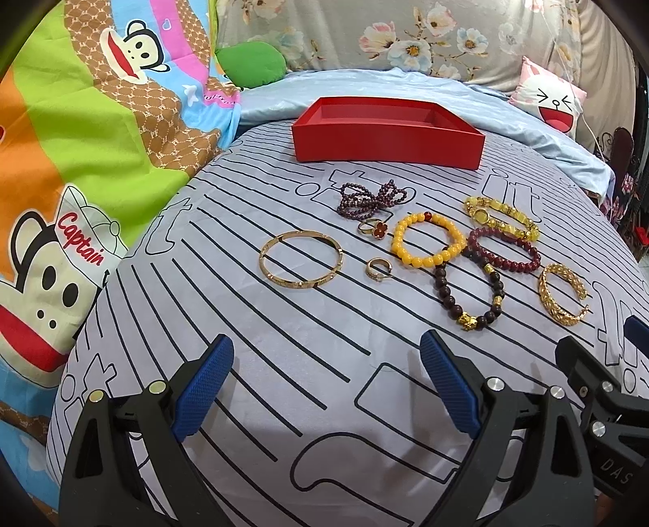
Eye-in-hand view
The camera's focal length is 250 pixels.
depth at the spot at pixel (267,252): 189 mm
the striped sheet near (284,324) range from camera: 144 mm
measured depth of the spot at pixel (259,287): 166 mm
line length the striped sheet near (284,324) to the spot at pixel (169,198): 267 mm
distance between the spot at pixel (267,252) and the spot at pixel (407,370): 130 mm
